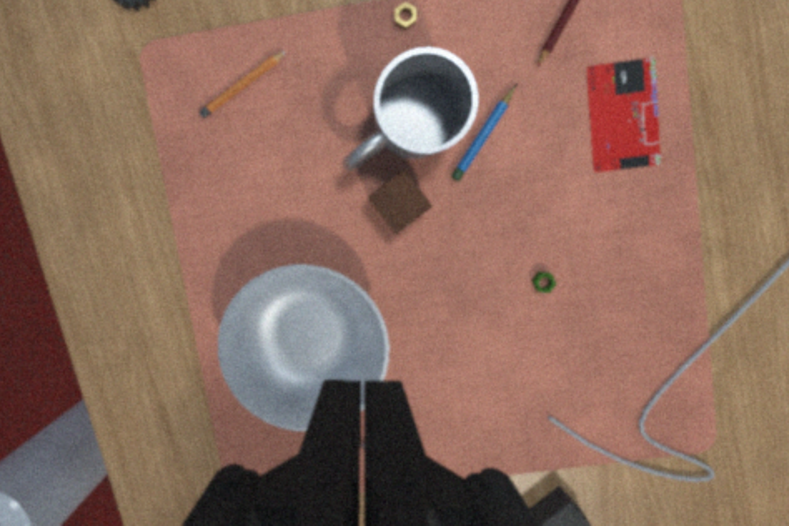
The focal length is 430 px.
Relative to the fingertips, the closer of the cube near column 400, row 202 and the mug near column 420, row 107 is the cube.
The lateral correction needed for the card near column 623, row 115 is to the right.
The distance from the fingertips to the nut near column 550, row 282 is 29.7 cm.
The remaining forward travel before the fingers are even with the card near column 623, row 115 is 25.3 cm.
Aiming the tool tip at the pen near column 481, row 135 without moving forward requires 9.5 cm right and 9.8 cm up.
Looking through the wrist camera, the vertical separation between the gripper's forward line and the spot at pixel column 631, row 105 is 12.2 cm up.
